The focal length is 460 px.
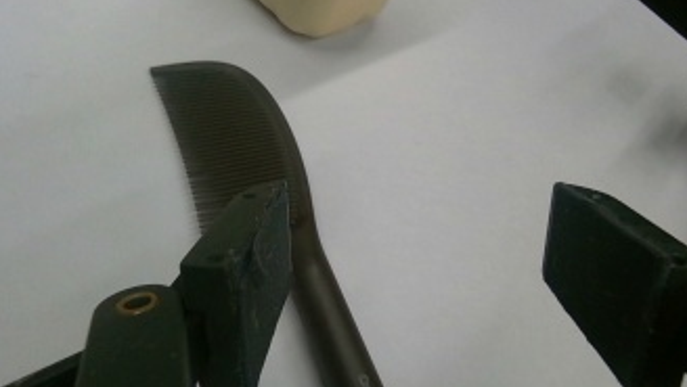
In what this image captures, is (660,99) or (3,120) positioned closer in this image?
(3,120)

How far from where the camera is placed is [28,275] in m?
0.160

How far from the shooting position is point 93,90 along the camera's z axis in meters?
0.206

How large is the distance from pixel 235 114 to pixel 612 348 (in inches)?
7.21

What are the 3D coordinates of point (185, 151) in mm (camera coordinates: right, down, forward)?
(-68, -18, 202)

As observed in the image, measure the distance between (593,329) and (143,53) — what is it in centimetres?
22.2

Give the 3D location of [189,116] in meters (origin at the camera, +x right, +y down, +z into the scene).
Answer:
(-0.069, -0.035, 0.212)

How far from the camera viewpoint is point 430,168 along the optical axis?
247mm

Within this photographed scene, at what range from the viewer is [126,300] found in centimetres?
7.2

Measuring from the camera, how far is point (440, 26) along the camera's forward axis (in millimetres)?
324

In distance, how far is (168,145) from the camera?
203mm

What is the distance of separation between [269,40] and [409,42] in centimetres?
9.6

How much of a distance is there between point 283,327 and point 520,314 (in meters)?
0.117

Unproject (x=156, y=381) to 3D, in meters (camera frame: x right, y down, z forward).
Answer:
(-0.022, 0.023, 0.055)

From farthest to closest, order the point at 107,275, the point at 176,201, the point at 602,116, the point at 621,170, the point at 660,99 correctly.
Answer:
the point at 660,99 > the point at 602,116 > the point at 621,170 > the point at 176,201 > the point at 107,275

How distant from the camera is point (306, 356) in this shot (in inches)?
6.86

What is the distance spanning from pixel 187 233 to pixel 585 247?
0.484ft

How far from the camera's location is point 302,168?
0.688ft

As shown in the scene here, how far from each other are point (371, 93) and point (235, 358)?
211mm

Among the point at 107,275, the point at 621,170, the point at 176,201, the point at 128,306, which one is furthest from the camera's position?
the point at 621,170

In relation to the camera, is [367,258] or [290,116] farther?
[290,116]

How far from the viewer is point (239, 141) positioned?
0.210 metres
